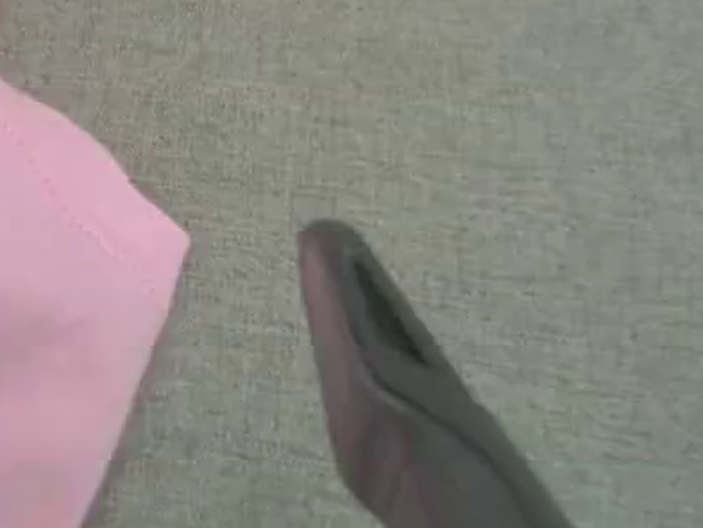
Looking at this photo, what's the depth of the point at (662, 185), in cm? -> 19.4cm
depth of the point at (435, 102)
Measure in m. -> 0.193m
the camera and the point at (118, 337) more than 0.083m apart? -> yes
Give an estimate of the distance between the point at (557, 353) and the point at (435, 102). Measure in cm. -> 5.5cm
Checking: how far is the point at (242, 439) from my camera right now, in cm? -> 15.6cm
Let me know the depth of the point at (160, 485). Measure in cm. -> 15.0cm
